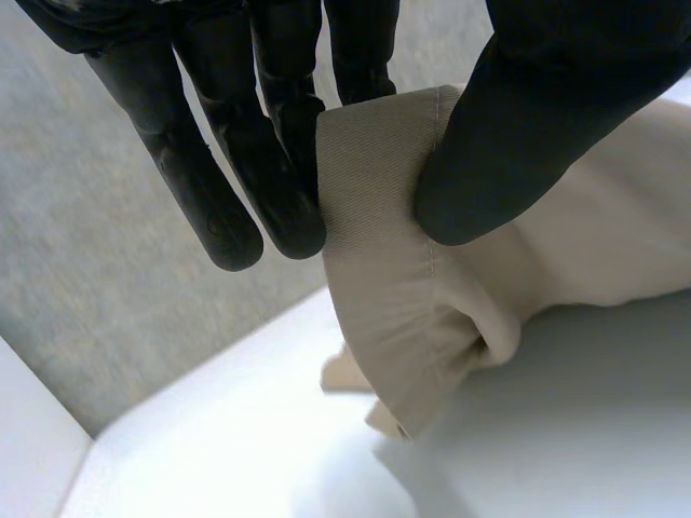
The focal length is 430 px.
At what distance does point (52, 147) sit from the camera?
589mm

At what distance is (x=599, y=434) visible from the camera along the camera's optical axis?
0.246 metres

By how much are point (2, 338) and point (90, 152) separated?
293mm

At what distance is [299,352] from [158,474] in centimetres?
20.5

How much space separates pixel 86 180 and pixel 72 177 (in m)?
0.018

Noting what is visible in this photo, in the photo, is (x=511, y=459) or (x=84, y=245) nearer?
(x=511, y=459)

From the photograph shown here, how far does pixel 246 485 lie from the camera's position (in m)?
0.362

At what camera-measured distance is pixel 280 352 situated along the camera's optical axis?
0.583 meters

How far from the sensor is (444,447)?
294 mm

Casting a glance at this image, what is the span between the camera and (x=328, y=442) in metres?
0.360

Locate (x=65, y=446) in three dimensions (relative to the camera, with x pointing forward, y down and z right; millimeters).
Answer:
(583, 255, -390)

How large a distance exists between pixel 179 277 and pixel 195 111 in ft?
0.843

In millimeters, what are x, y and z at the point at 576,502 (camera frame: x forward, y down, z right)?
(220, 126, 120)

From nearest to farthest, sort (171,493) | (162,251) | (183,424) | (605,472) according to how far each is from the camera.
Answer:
1. (605,472)
2. (171,493)
3. (183,424)
4. (162,251)

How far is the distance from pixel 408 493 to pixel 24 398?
55.9 cm

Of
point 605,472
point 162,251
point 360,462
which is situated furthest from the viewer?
point 162,251

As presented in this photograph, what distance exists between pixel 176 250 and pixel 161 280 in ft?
0.169

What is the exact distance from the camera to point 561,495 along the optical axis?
0.226 metres

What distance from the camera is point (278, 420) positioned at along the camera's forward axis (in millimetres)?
432

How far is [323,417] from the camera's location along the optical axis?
397 mm

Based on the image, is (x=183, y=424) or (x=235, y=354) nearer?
(x=183, y=424)

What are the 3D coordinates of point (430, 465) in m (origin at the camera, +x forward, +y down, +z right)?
(0.287, 0.139, 0.057)
